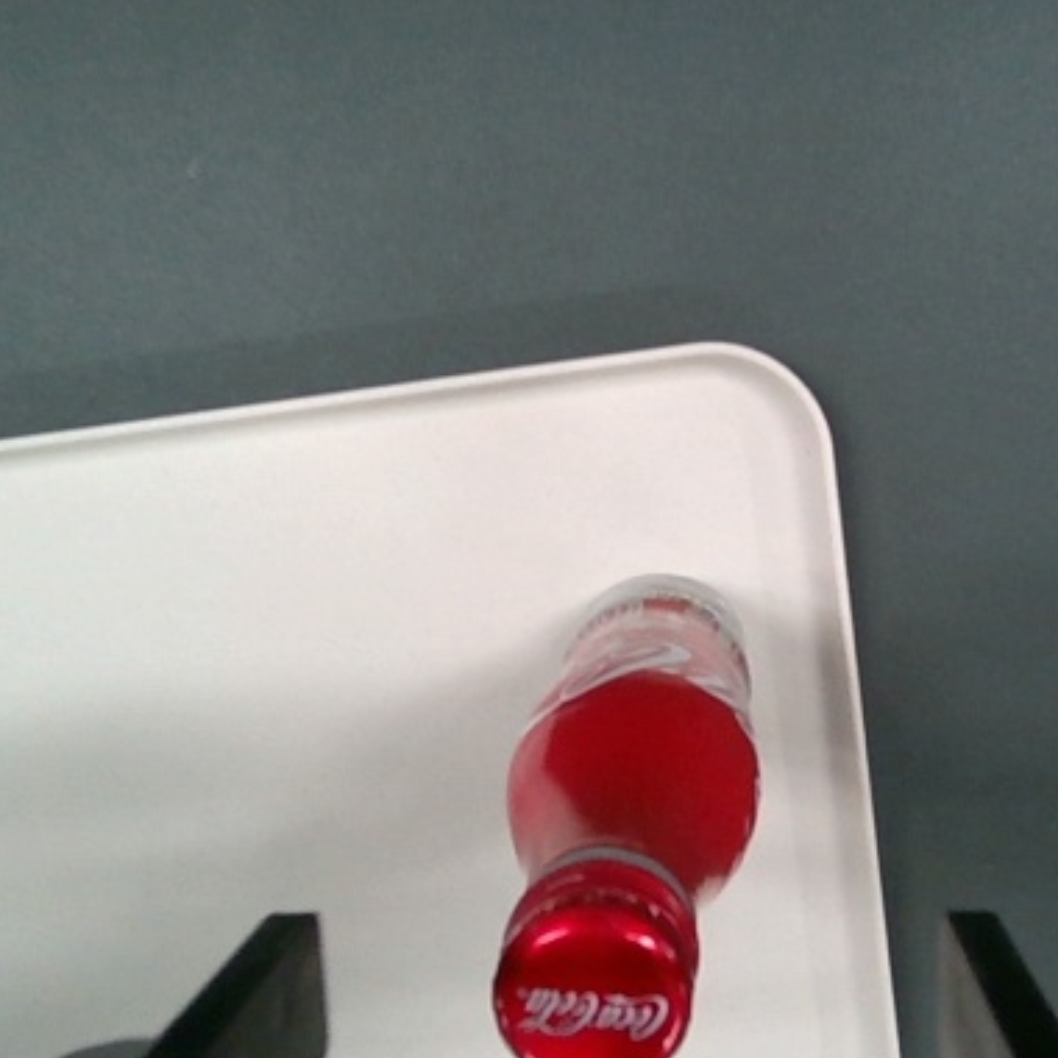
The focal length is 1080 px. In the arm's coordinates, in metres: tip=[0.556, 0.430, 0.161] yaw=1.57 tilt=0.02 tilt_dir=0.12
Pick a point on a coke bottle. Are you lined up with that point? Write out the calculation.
Coke bottle: pixel (627, 831)
Spot straight below the gripper: (624, 921)
Error right in the image ≈ -0.001 m
Error up in the image ≈ 0.002 m
Image right, in the arm's axes = (cos(yaw), sin(yaw)) = (cos(1.57), sin(1.57)) = (0.001, 1.000)
Image up, in the arm's axes = (-sin(yaw), cos(yaw)) = (-1.000, 0.001)
Move = error right × image right + error up × image up = -0.001 × (0.001, 1.000) + 0.002 × (-1.000, 0.001) = (-0.002, -0.001) m
New position = tip + move = (0.556, 0.430) + (-0.002, -0.001) = (0.554, 0.429) m
Length of the move = √((-0.002)² + (-0.001)²) = 0.002 m
Lined up (within 0.02 m)? 0.002 < 0.02, so yes
